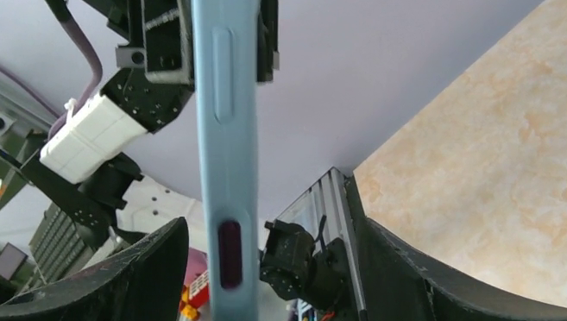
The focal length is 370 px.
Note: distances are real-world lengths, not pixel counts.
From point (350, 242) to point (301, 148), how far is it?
9.60 inches

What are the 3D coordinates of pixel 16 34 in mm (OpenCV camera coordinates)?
(-473, -224, 663)

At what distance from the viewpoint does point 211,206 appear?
84 millimetres

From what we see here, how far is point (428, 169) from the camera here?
0.562 m

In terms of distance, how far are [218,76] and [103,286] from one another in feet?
0.168

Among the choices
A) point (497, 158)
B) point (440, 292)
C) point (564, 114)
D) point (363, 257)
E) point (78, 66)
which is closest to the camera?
point (440, 292)

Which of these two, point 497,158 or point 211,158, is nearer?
point 211,158

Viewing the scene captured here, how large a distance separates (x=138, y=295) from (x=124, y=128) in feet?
0.926

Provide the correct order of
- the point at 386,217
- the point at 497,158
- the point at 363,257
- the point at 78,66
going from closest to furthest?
the point at 363,257 < the point at 497,158 < the point at 386,217 < the point at 78,66

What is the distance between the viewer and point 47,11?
2.108 ft

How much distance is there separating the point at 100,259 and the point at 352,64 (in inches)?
24.43

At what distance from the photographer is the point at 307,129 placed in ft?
2.486

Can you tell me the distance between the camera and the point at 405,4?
637 mm

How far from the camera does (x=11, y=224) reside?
118.69 inches

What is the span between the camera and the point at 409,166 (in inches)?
23.72

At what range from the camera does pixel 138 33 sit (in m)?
0.179

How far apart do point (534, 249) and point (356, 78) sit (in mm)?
431

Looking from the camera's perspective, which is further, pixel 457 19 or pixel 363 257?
pixel 457 19

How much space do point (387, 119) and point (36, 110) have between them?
2.246 ft

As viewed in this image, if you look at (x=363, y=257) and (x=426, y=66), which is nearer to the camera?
(x=363, y=257)

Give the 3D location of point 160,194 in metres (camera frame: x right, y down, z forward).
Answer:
(-0.160, 0.045, 0.483)

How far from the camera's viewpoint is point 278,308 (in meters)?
0.654

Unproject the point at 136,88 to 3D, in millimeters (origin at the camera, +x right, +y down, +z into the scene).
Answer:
(-116, -57, 296)
